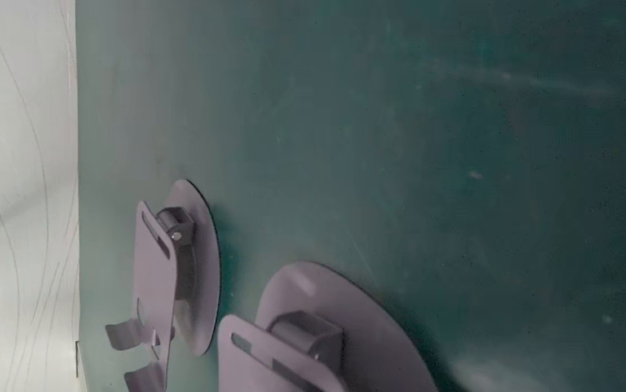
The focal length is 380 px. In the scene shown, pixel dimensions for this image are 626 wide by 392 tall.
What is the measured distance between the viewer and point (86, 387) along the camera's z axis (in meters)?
0.572

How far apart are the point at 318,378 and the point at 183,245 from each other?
117mm

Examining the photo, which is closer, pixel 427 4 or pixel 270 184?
pixel 427 4

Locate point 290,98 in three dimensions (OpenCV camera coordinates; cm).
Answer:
(-0.8, -2.8, 12.5)

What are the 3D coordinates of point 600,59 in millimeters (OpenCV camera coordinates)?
(42, -18, 64)

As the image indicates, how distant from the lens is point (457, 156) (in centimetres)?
8.1

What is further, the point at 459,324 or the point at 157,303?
the point at 157,303

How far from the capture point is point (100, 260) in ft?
1.384

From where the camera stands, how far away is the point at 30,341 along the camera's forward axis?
2.090 feet

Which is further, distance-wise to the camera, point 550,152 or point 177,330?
point 177,330

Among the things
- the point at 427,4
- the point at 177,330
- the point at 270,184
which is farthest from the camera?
the point at 177,330

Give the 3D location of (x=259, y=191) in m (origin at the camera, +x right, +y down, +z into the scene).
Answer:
(-0.020, -0.001, 0.139)

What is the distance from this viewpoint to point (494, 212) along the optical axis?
7.4 cm

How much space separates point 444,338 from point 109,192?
380mm

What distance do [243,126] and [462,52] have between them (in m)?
0.087

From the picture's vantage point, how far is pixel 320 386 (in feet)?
0.258

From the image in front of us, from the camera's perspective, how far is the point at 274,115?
13.2cm

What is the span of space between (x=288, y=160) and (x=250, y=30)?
0.053m

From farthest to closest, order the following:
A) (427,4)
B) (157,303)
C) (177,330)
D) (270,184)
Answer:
(177,330) → (157,303) → (270,184) → (427,4)

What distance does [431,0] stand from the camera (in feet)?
0.285

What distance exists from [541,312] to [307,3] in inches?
3.82

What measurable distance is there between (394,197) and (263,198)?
2.28 inches

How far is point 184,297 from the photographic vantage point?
18.1 cm
